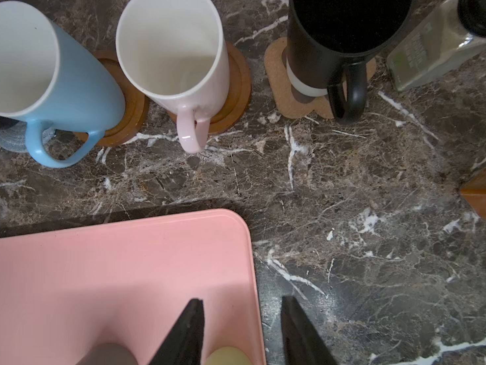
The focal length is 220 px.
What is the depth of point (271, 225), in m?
0.267
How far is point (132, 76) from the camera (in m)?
0.166
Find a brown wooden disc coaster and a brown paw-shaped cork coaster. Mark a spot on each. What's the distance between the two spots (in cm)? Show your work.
Brown wooden disc coaster: at (235, 106), depth ≈ 26.0 cm
Brown paw-shaped cork coaster: at (294, 104), depth ≈ 25.9 cm
Gap across the image ≈ 6.9 cm
Depth gap = 26.0 − 25.9 = 0.1 cm
Distance = √(gap across the image² + depth gap²) = √(6.9² + 0.1²) = 6.9 cm
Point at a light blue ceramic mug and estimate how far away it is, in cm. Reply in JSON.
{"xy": [33, 76], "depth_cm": 21.8}
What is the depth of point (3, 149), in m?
0.292
